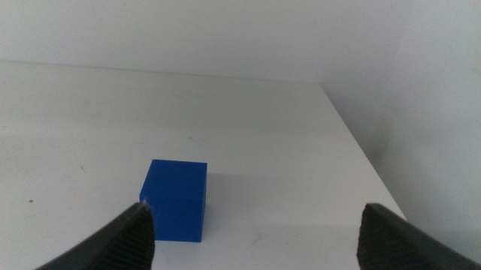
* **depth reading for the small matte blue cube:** 27.2 cm.
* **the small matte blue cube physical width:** 5.2 cm.
